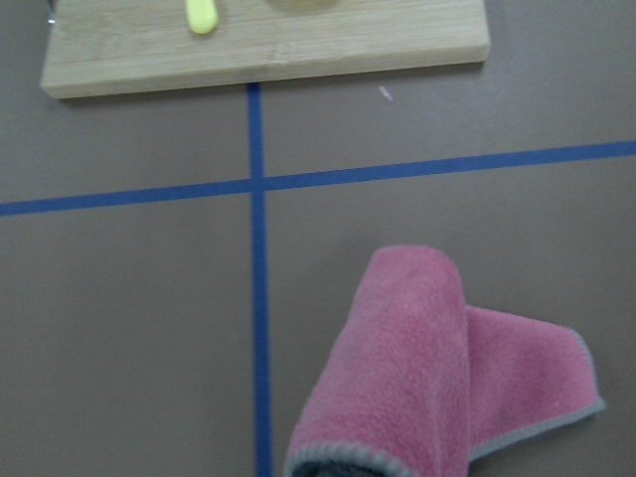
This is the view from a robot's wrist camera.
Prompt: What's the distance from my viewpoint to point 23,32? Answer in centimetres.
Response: Approx. 42 centimetres

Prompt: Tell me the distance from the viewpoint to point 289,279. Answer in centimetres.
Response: Approx. 30 centimetres

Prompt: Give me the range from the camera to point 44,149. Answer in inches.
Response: Approx. 15 inches

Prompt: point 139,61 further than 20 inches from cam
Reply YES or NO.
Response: NO

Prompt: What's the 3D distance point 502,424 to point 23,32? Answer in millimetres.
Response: Approx. 503 millimetres

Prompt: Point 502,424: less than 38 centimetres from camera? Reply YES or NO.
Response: YES

